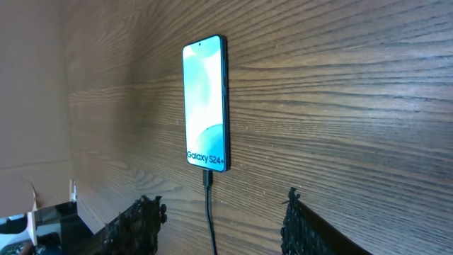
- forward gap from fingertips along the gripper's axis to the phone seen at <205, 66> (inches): 8.1
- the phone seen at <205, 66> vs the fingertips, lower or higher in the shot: higher
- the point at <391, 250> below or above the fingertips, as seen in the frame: below
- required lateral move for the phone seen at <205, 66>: left
